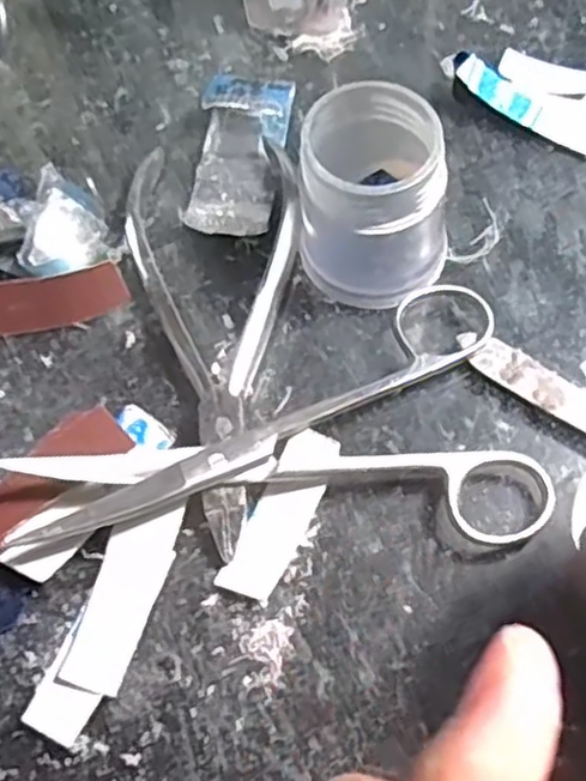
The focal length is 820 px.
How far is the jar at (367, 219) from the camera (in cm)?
23.2
